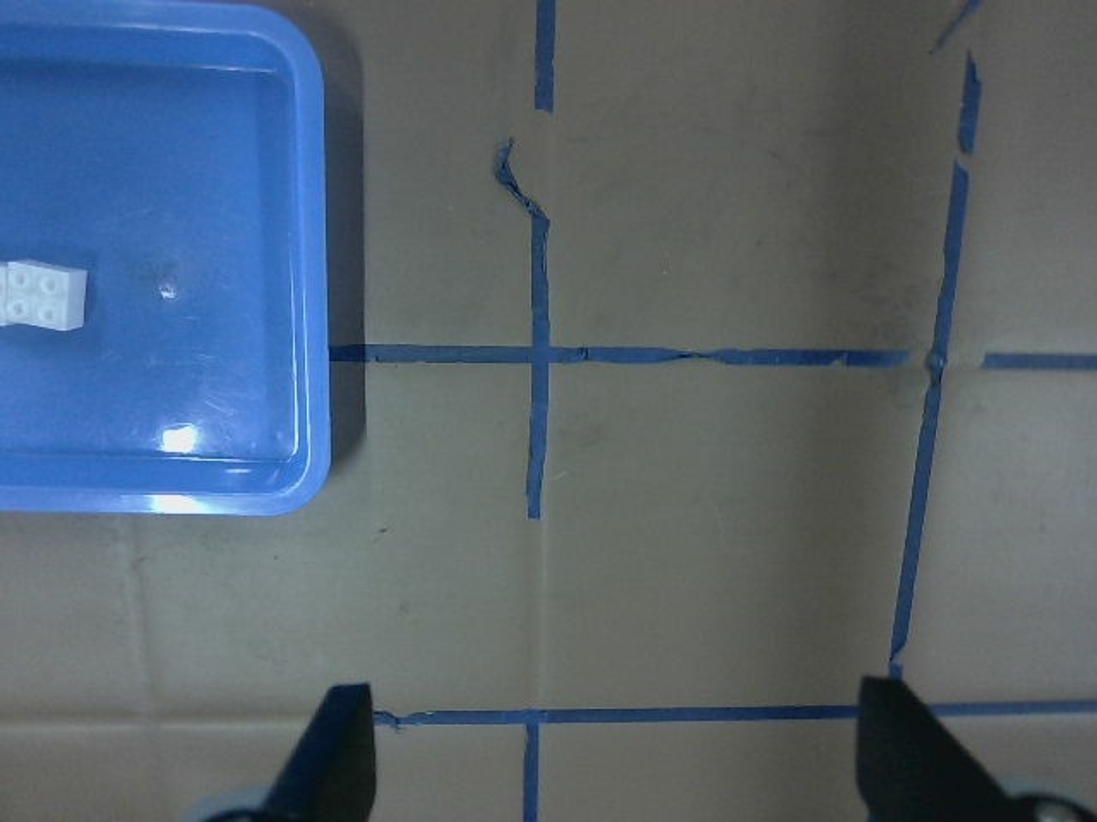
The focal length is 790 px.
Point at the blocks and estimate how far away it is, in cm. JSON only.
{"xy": [43, 295], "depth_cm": 42.2}
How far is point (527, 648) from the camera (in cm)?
50.8
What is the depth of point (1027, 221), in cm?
46.2
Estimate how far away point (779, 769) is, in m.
0.539
